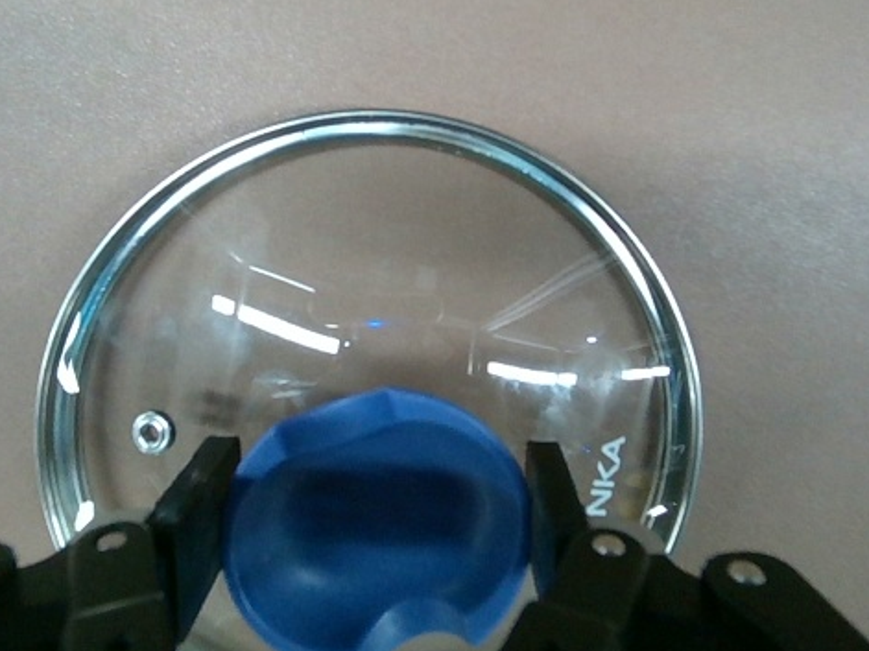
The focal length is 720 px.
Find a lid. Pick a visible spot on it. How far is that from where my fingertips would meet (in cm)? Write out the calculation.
Where the fingertips would meet: at (381, 499), depth ≈ 16.4 cm
Lid: at (336, 257), depth ≈ 18.2 cm
Ahead = object depth - fingertip depth = 18.2 - 16.4 = 1.8 cm
Right of the fingertips ≈ -1.2 cm
Down from the fingertips ≈ -5.5 cm
Straight-line distance = sqrt(ahead^2 + right^2 + down^2) = sqrt(1.8^2 + (-1.2)^2 + (-5.5)^2) = 5.9 cm
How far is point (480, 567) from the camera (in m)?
0.139
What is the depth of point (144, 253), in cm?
18.1
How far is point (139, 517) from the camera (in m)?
0.123
